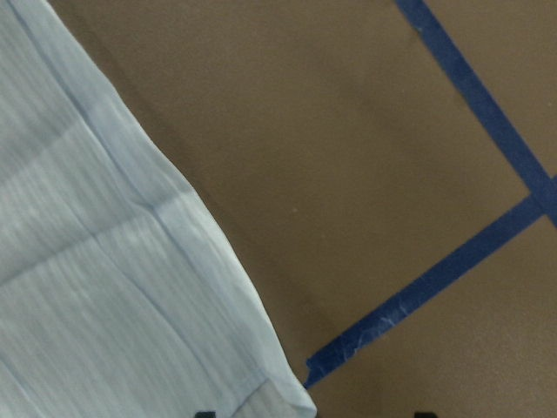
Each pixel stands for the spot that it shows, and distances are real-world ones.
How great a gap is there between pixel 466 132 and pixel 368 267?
6.7 centimetres

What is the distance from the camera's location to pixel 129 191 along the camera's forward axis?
0.158 meters

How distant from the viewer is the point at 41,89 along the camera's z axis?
159mm

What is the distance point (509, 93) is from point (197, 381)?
0.170 meters

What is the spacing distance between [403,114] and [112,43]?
0.121 metres

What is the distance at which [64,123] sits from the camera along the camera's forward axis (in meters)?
0.159

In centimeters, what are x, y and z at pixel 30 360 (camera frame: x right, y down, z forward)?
(-9.8, 6.1, 15.9)

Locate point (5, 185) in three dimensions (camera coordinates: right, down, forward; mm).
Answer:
(-109, -9, 159)

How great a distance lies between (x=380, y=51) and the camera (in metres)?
0.163

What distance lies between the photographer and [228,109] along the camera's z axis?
0.162 m

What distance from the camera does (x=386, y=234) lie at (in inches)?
6.38

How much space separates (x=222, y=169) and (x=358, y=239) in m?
0.061

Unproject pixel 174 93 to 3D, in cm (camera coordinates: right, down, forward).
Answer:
(-4.2, -4.6, 16.2)

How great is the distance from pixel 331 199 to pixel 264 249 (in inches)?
1.32

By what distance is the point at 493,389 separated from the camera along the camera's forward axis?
0.162 meters

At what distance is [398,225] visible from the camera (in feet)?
0.532

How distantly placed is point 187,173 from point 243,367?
0.080m

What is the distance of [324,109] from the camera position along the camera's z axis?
16.2 cm
